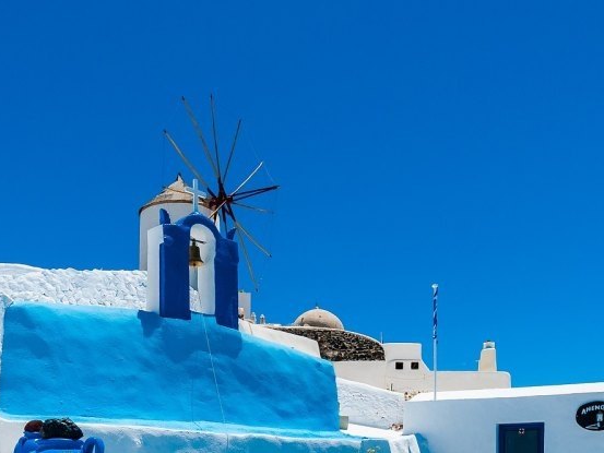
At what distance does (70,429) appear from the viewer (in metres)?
11.6

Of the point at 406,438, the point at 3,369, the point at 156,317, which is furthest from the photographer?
the point at 406,438

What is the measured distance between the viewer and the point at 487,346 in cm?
3741

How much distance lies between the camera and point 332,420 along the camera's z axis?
22095 mm

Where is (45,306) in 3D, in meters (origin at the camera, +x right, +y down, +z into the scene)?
(-4.04, 1.26, 16.92)

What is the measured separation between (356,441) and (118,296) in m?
5.31

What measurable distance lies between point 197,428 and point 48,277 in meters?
3.94

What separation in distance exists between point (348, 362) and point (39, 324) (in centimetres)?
1758

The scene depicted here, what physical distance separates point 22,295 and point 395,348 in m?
21.8

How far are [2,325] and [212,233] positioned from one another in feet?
17.9

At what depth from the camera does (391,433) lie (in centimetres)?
2345

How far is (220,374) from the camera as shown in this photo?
19.3m

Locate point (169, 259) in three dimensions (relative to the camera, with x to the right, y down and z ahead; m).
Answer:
(-2.33, 0.58, 19.04)

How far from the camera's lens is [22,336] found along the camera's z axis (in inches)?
639

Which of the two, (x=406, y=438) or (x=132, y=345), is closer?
(x=132, y=345)

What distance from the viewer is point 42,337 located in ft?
54.0

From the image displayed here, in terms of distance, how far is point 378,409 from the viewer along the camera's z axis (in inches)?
973

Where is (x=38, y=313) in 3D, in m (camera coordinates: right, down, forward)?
(-4.08, 1.36, 16.67)

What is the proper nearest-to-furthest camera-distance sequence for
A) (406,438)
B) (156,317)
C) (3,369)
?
(3,369)
(156,317)
(406,438)

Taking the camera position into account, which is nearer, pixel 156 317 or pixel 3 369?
pixel 3 369

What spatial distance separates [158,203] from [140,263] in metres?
2.77

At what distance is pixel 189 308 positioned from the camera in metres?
19.3
